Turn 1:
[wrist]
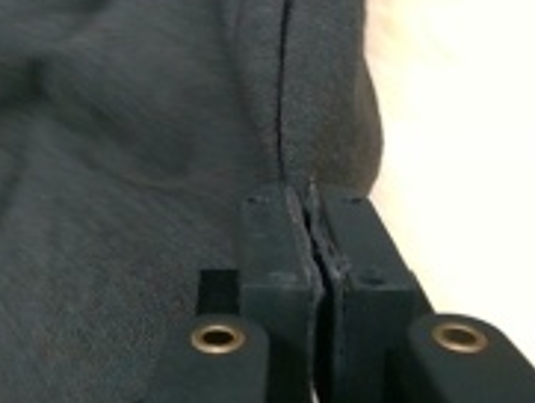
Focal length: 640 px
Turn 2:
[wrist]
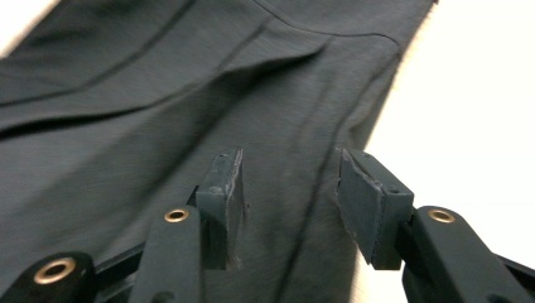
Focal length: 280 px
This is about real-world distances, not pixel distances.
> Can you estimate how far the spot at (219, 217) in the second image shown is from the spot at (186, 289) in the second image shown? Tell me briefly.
Just about 2.5cm.
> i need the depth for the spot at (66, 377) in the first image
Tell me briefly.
I'd say 16.5cm.
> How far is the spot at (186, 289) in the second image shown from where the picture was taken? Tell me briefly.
4.7cm.
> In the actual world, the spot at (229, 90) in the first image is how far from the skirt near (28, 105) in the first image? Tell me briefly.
Around 6.6cm, point to point.
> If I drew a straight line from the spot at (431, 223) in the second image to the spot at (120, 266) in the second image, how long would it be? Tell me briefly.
They're about 7.2cm apart.
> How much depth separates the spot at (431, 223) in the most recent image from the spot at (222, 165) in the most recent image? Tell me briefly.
2.6cm farther.
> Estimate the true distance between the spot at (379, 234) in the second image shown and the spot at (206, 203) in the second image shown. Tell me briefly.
Around 4.6cm.
